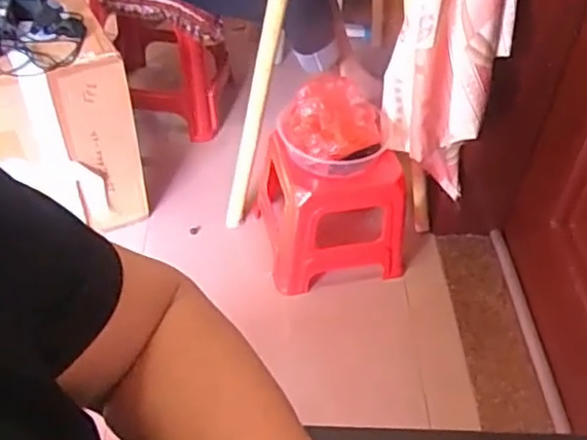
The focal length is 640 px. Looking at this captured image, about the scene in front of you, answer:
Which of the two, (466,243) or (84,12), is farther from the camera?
(466,243)

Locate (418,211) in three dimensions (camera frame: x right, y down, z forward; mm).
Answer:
(326, -23, 1648)

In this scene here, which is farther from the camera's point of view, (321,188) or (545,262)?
(545,262)

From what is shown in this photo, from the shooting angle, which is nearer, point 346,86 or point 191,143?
point 346,86

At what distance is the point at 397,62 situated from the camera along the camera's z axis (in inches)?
52.23

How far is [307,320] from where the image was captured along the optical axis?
147.6 centimetres

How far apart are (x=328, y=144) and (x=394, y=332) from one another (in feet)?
1.54

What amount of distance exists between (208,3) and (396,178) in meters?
0.61

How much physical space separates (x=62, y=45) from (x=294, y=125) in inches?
18.73

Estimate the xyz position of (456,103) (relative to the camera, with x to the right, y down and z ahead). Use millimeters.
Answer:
(312, -223, 1209)

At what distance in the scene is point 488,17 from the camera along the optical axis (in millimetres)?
1082

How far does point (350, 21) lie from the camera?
2.27 meters

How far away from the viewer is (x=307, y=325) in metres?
1.48

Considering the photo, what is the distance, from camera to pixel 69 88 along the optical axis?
1.24 m

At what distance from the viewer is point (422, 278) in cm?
149.1

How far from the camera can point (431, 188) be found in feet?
5.24

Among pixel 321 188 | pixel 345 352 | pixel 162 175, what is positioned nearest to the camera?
pixel 321 188

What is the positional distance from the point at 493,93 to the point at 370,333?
65.1 cm

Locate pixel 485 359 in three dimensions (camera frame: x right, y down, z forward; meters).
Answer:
(0.408, 0.296, 1.339)

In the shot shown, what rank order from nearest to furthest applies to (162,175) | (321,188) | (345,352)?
(321,188)
(345,352)
(162,175)

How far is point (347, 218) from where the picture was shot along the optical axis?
1361 millimetres

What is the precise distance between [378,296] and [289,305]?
0.21 m

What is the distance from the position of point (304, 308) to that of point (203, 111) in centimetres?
61.1
